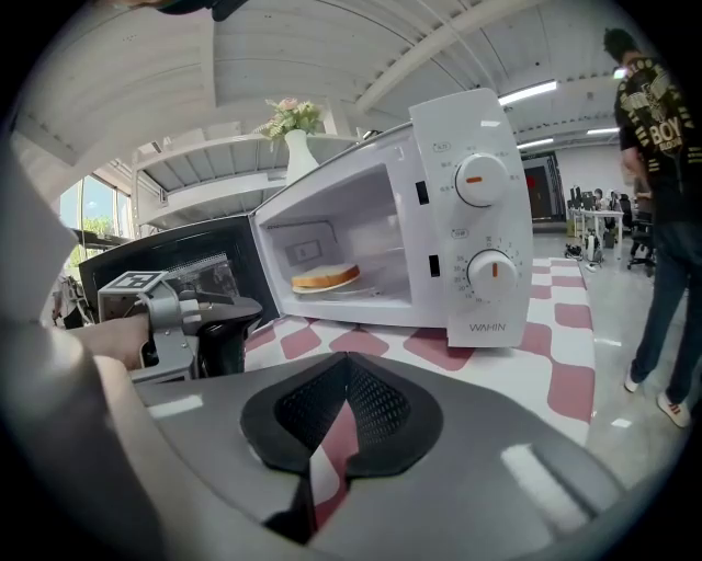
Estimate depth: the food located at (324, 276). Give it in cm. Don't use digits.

thirty-one centimetres

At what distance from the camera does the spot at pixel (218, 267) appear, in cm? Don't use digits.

twenty-eight centimetres

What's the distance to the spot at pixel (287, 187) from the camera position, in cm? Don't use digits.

twenty-four centimetres

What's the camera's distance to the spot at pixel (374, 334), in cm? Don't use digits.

twenty-four centimetres

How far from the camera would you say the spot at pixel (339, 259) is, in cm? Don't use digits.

fifty-five centimetres

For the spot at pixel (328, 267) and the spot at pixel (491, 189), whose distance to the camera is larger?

the spot at pixel (328, 267)

